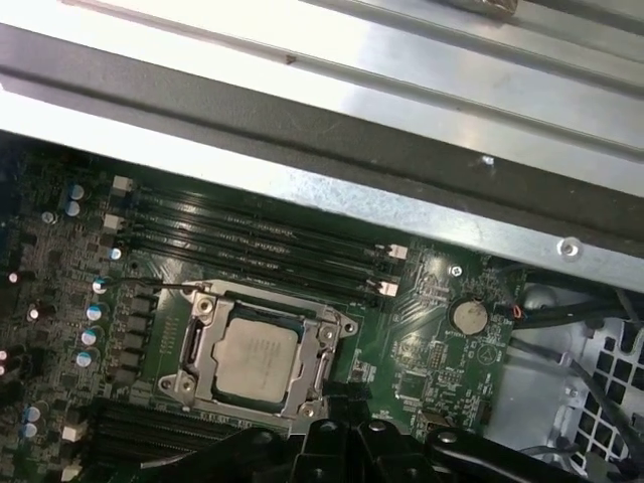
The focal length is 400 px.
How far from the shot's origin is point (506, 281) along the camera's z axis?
9.34 inches

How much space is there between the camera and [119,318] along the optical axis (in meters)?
0.23

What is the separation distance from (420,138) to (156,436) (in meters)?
0.23

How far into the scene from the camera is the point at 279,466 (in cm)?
11.0

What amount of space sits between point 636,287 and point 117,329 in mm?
236

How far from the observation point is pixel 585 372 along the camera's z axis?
24.9 centimetres

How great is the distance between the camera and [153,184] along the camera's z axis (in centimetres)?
22.0

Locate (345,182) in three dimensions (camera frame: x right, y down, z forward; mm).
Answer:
(5, -12, 78)

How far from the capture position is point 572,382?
25.8 cm

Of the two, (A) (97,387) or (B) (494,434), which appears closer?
(A) (97,387)

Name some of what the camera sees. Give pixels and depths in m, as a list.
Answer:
- cpu (256, 356): 0.223 m

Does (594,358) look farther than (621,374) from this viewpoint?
Yes

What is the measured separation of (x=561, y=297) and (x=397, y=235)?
12.1cm

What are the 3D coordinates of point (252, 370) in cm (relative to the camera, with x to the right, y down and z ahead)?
(-3.9, 7.0, 22.4)

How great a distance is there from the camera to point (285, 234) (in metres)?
0.23

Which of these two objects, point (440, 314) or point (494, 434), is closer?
point (440, 314)

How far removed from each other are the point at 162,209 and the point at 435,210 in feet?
0.59

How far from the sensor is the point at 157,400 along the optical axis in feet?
0.75
